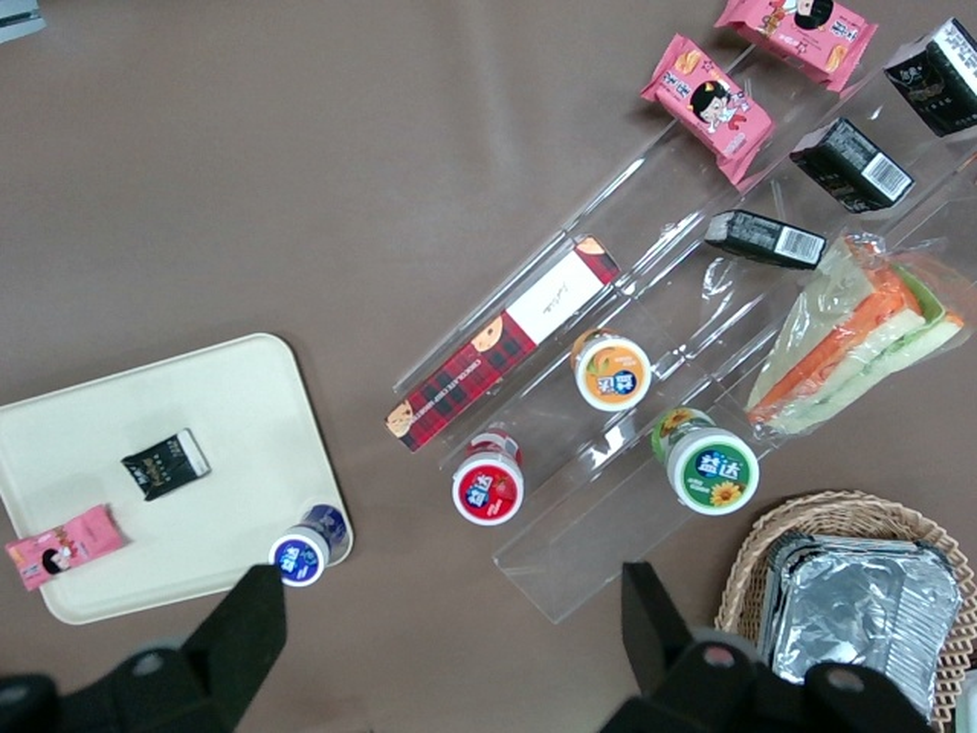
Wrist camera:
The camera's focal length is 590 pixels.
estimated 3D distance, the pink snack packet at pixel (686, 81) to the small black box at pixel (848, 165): 15cm
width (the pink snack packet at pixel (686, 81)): 5cm
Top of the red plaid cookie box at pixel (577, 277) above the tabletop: 11cm
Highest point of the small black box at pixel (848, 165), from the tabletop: 15cm
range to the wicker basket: 58cm
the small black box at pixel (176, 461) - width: 5cm
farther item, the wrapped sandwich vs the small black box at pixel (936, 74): The small black box
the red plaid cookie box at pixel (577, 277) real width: 4cm
